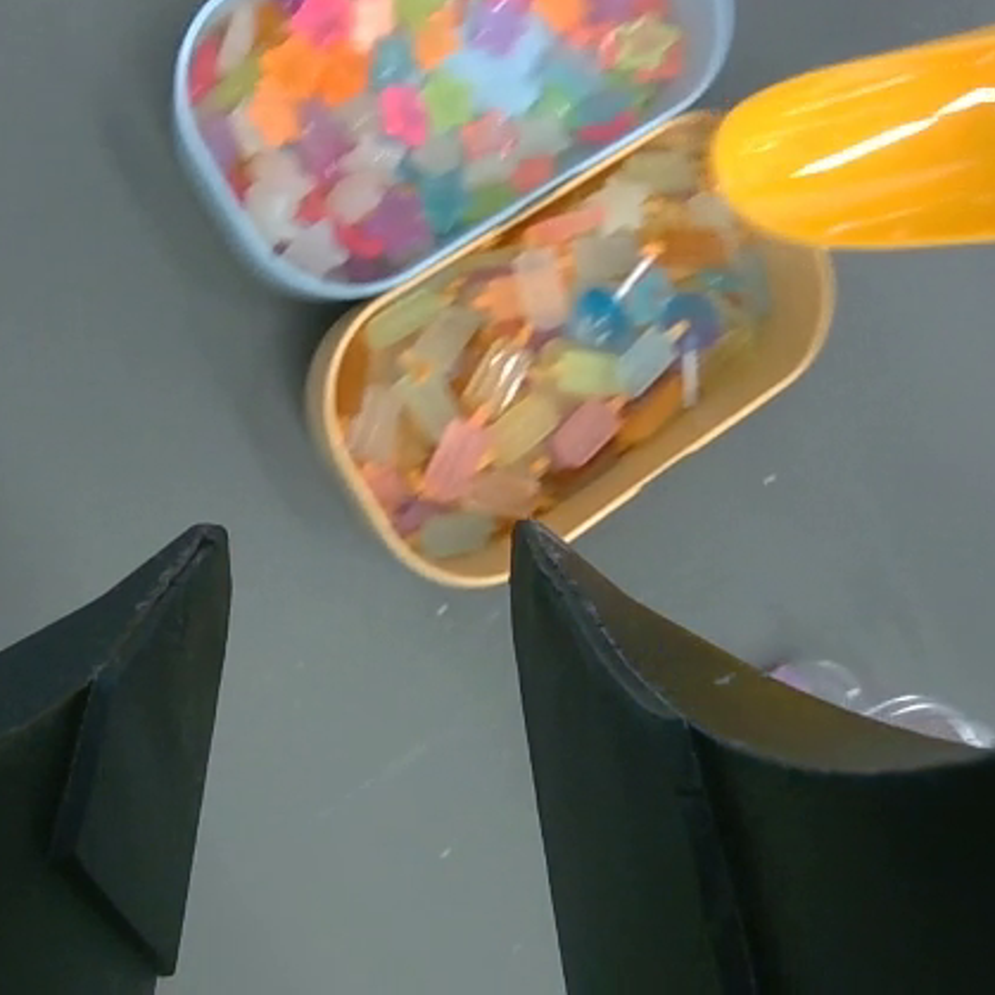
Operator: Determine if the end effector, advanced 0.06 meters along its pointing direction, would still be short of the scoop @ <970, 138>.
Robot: Yes.
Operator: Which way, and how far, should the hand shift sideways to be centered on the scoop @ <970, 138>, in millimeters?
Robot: 164 millimeters to the right.
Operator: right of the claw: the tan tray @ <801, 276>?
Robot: Yes.
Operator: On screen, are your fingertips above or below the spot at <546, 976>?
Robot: Above.
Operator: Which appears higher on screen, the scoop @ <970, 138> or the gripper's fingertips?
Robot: The scoop @ <970, 138>.
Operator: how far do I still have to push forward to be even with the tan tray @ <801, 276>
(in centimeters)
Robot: Approx. 18.0 centimeters.
